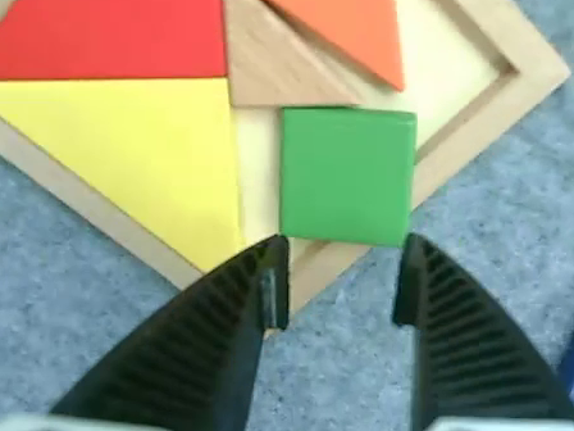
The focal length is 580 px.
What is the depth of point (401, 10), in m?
0.145
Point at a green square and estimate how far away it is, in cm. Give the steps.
Pixel: (347, 158)
Edges: (342, 240), (350, 109)
Size in pixels = sqrt((350 - 342)^2 + (240 - 109)^2) = 131 px
True size: about 3.7 cm
Depth = focal length * true size / size in pixels = 580 * 3.7 / 131 = 16.4 cm
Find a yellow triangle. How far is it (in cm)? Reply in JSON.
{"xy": [151, 141], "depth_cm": 15.4}
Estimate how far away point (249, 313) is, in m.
0.102
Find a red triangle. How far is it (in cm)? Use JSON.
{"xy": [123, 0], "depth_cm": 14.0}
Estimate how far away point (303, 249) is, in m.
0.174
